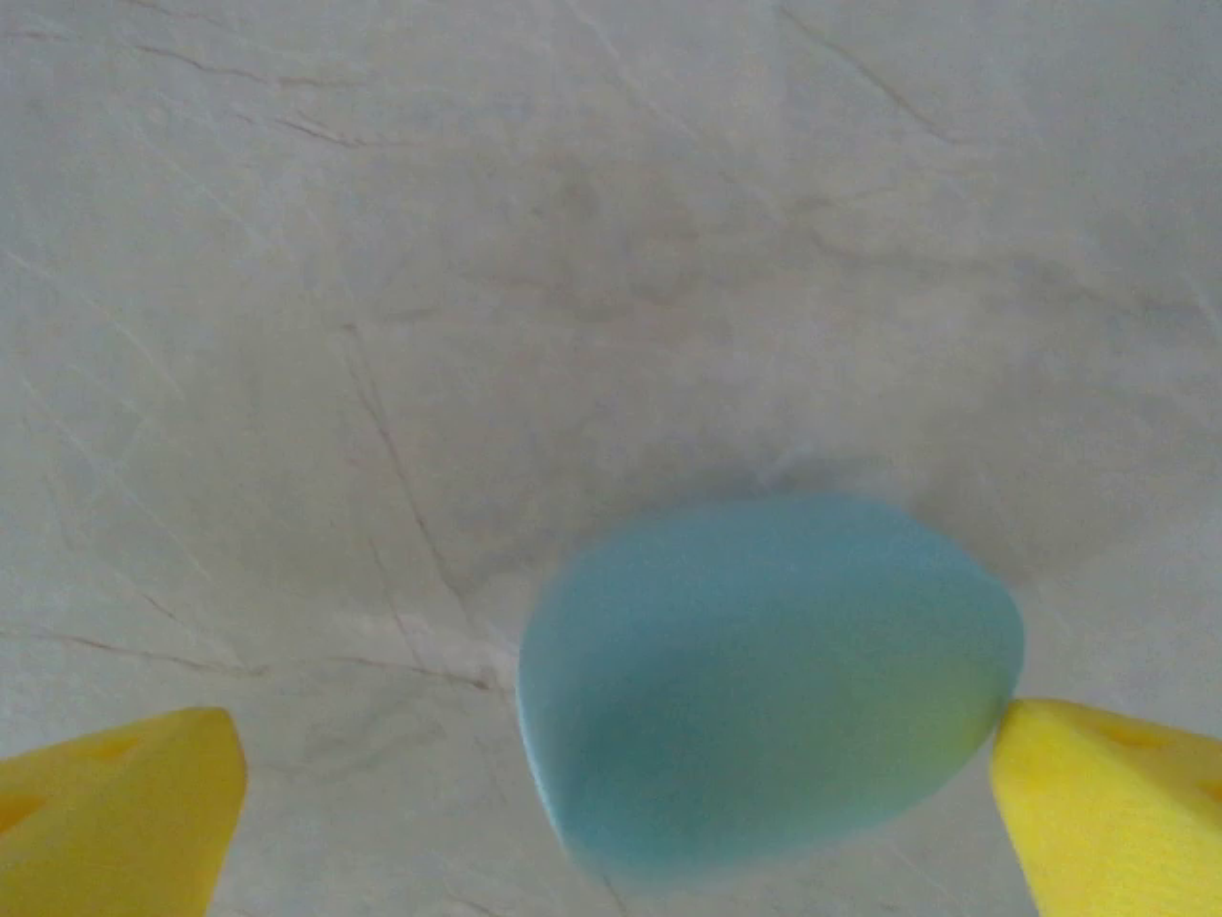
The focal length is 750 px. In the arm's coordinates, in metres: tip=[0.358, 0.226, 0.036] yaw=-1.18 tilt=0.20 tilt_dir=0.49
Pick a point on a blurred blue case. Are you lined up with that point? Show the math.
Blurred blue case: at (764, 677)
Spot straight below the gripper: (614, 744)
Gap right in the picture ≈ 0.018 m
Gap up in the picture ≈ 0.010 m
Picture right, in the arm's axes = (cos(yaw), sin(yaw)) = (cos(-1.18), sin(-1.18)) = (0.381, -0.925)
Picture up, in the arm's axes = (-sin(yaw), cos(yaw)) = (0.925, 0.381)
Move = gap right × picture right + gap up × picture up = 0.018 × (0.381, -0.925) + 0.010 × (0.925, 0.381) = (0.016, -0.013) m
Goal = tip + move = (0.358, 0.226) + (0.016, -0.013) = (0.374, 0.213) m
Length of the move = √(0.016² + (-0.013)²) = 0.021 m
Lined up (within 0.02 m)? 0.021 ≥ 0.02, so no
